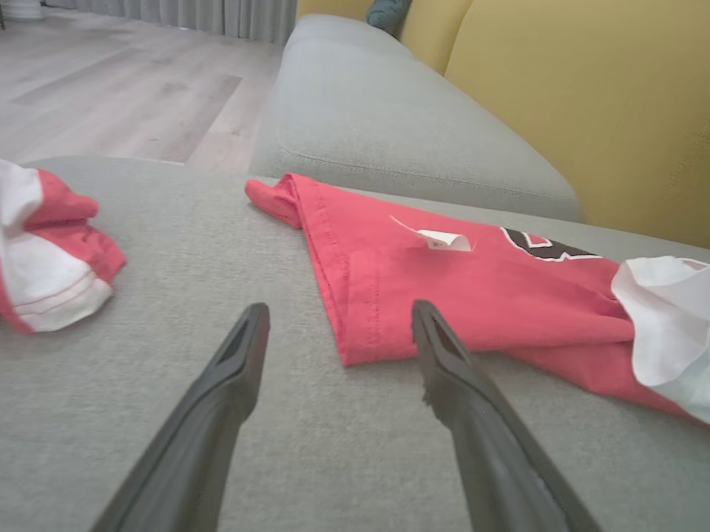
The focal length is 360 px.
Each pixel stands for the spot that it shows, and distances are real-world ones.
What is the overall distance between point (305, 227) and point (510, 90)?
3.096 feet

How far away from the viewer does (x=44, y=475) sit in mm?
123

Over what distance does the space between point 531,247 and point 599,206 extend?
50.3cm

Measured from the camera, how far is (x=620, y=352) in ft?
0.674

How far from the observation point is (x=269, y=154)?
1.805ft

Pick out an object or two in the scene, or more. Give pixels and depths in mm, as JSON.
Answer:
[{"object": "garment", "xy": [456, 296], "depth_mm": 205}]

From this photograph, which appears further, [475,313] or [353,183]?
[353,183]

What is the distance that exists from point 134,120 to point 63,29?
176.1 centimetres

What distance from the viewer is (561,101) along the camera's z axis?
782 millimetres

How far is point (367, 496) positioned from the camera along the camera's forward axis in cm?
14.3

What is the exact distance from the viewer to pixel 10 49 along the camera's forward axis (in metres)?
1.743

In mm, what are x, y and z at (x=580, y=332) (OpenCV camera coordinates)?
(124, 36, 201)

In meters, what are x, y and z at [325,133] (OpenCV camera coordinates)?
(-0.046, -0.203, 0.560)

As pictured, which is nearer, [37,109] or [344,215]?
[344,215]

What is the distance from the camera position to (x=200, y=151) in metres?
1.216

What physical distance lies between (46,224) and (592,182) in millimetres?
784

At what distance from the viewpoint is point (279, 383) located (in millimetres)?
173

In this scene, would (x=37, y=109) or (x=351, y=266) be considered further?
(x=37, y=109)
